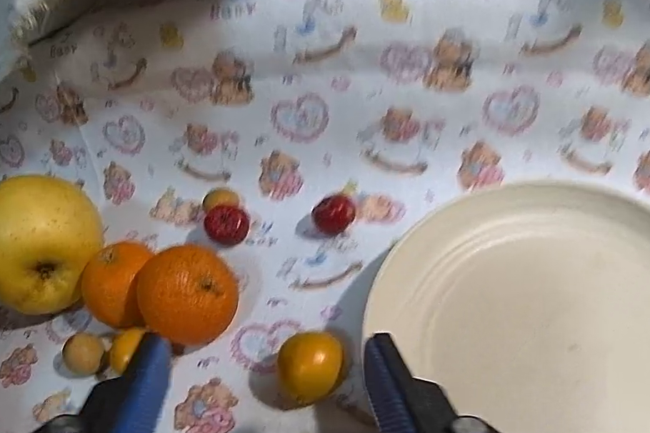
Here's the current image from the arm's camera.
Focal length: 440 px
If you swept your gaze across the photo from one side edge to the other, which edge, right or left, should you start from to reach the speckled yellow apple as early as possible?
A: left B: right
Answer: A: left
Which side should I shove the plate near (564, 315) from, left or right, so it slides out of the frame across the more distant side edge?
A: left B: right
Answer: B: right
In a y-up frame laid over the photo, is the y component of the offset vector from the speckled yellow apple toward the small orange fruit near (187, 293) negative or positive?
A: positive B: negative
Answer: B: negative
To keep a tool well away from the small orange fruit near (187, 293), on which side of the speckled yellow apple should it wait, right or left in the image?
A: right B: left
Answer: B: left
